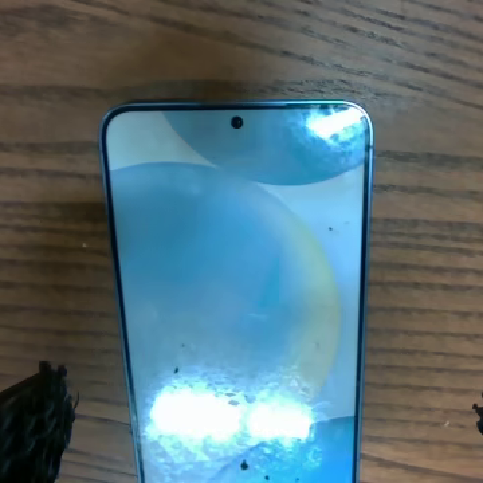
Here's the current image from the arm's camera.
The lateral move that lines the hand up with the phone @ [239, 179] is 1.1 cm left.
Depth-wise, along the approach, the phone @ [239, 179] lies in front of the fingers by 4.8 cm.
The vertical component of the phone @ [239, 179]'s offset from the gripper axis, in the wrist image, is 3.4 cm up.
